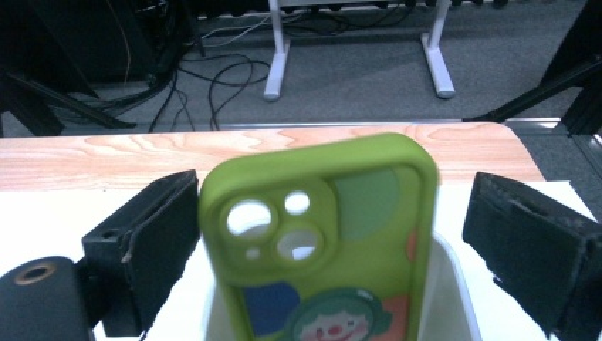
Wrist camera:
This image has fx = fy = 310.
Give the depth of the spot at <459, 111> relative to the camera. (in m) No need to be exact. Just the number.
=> 1.3
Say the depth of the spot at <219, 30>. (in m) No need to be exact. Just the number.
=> 1.9
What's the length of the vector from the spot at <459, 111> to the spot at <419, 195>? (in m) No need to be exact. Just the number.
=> 1.4
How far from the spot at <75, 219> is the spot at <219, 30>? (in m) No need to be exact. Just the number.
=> 1.8
